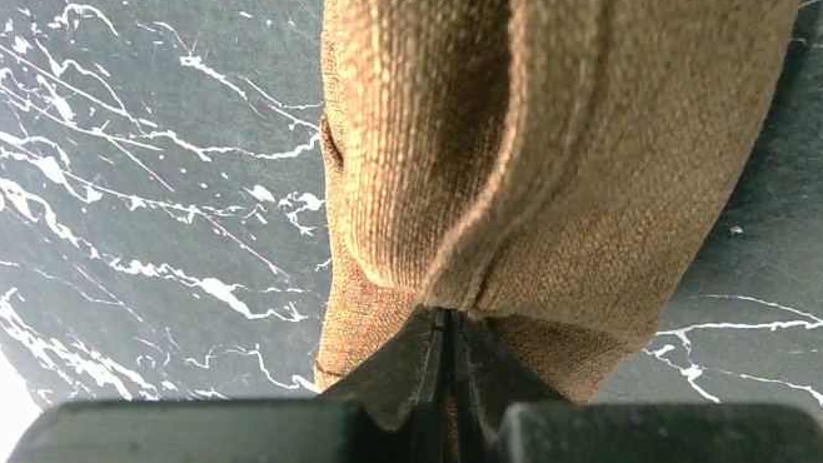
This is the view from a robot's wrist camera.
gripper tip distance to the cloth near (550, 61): 8.0 centimeters.
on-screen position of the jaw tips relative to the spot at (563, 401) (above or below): Above.
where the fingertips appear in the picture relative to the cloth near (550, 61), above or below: Below.
